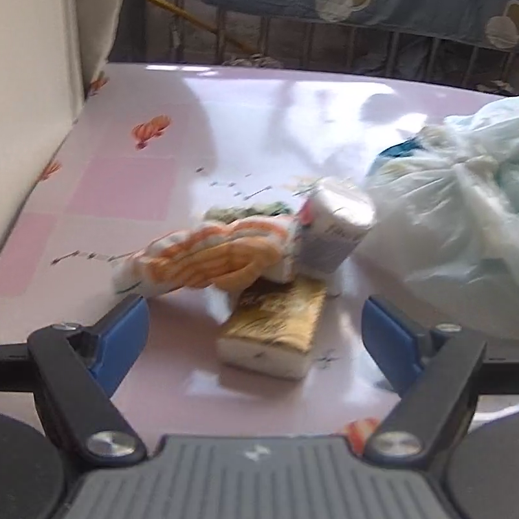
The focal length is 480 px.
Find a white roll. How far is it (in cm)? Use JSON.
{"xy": [331, 225], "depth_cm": 32.2}
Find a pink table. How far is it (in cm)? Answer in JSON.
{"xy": [147, 195], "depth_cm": 44.2}
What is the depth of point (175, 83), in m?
0.622
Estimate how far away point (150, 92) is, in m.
0.602
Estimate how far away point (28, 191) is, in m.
0.438
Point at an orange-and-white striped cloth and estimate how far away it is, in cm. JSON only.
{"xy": [211, 260], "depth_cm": 30.1}
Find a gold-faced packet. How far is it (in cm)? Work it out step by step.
Location: (276, 321)
Endpoints: (231, 313), (316, 333)
Size in the image = √((316 − 231)² + (333 − 313)²) = 87 px
True size ≈ 5.5 cm
Depth = focal length × true size / size in the image = 480 × 5.5 / 87 = 30.3 cm
